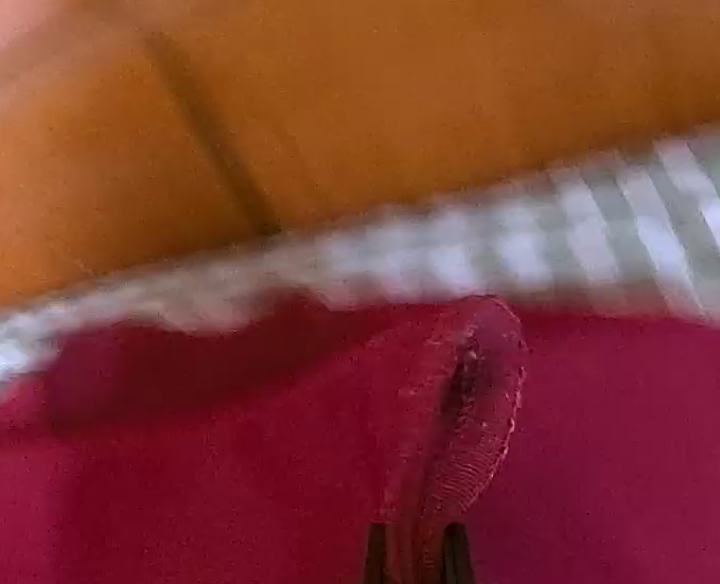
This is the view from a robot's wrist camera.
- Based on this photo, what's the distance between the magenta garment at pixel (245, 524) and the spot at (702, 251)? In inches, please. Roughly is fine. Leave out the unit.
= 8
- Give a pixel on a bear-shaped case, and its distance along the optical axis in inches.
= No bear-shaped case in this image.
